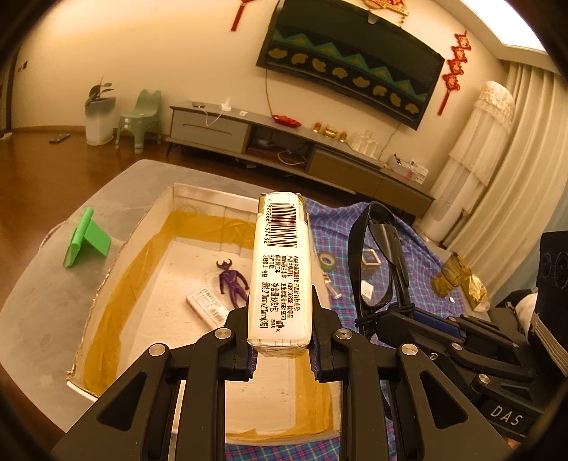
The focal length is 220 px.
1. depth of the green stand at 96,237
Roughly is fine. Reply in plain English.
The photo places the green stand at 96,237 at a depth of 28 cm.
2. Checking: how far is the open white box at 107,284 from my camera right now? Roughly is fine. Reply in plain English.
The camera sees the open white box at 107,284 at a depth of 16 cm.
3. The green stand at 96,237 to the open white box at 107,284, how far? Roughly is fine. Reply in plain English.
The direct distance between the green stand at 96,237 and the open white box at 107,284 works out to 20 cm.
4. How far away from the viewer does pixel 448,110 sit? Roughly is fine. Reply in plain English.
The distance from the camera to pixel 448,110 comes out to 135 cm.
5. how far is the small white pack at 209,307 from the white tissue pack at 280,270 in real life
Roughly is fine. Reply in plain English.
A string stretched from the white tissue pack at 280,270 to the small white pack at 209,307 would measure 24 cm.
